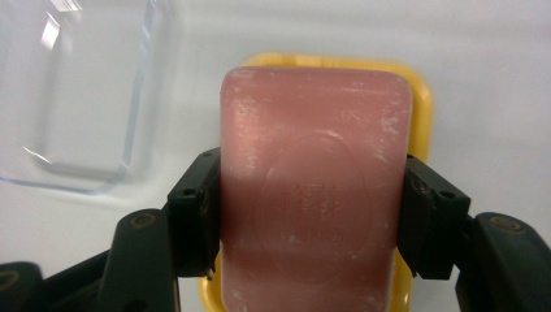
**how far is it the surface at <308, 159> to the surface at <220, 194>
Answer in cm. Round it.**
About 3 centimetres

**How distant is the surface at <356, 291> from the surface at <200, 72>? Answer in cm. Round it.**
About 16 centimetres

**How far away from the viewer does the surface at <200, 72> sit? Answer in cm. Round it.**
About 18 centimetres

